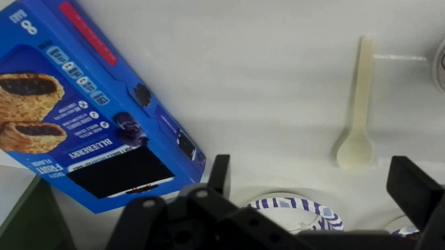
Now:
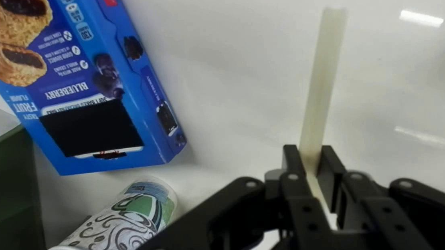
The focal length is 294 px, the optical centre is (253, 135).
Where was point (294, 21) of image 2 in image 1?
[291, 44]
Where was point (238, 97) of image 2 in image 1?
[247, 113]
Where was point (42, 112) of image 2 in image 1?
[68, 169]
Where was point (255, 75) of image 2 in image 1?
[260, 93]
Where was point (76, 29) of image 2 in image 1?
[91, 97]
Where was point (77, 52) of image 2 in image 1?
[95, 116]
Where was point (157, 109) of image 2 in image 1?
[177, 141]
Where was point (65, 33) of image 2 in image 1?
[81, 102]
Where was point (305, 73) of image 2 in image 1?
[306, 84]
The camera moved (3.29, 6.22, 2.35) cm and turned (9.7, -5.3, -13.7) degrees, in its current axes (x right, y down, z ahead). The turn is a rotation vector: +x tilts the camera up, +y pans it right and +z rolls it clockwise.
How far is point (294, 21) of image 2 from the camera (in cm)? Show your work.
Match in image 1: (291, 44)
Lens distortion: small
Without the rotation = (291, 44) rotated by (-9.7, 5.3, 13.7) degrees = (332, 109)
Parallax in y = 109 - 21 = 88 px
Pixels from centre = 109 - 135 = -26 px
Depth = (focal length · move down - pixels from centre · move ahead) / parallax = (294 · 6.22 - (-26) · 2.35) / 88 = (1828.68 - (-61.1)) / 88 = 1889.78 / 88 = 21.5 cm
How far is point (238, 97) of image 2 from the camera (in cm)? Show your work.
Match in image 1: (247, 113)
Lens distortion: small
Without the rotation = (247, 113) rotated by (-9.7, 5.3, 13.7) degrees = (274, 165)
Parallax in y = 165 - 97 = 68 px
Pixels from centre = 165 - 135 = 30 px
Depth = (focal length · move down - pixels from centre · move ahead) / parallax = (294 · 6.22 - 30 · 2.35) / 68 = (1828.68 - 70.5) / 68 = 1758.18 / 68 = 25.9 cm
